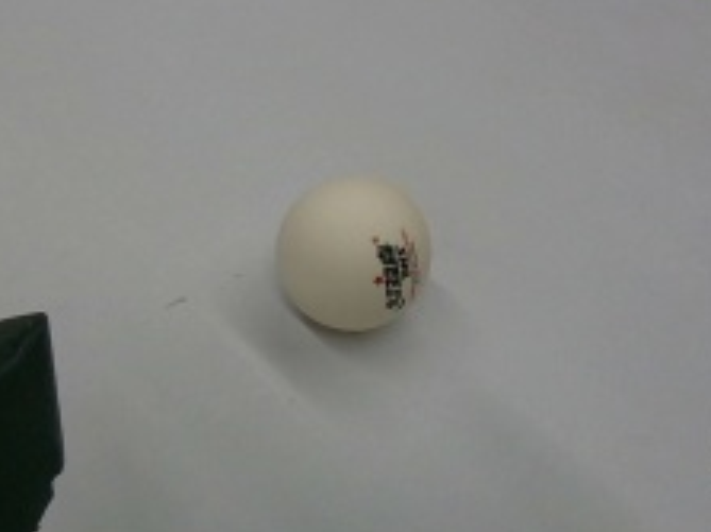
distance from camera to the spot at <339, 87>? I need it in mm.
265 millimetres
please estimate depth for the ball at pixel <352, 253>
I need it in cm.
16.2 centimetres
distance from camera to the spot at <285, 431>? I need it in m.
0.164 metres
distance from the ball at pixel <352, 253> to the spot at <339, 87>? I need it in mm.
121 millimetres
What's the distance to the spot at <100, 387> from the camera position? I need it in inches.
6.4 inches
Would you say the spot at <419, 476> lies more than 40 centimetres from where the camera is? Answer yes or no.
No
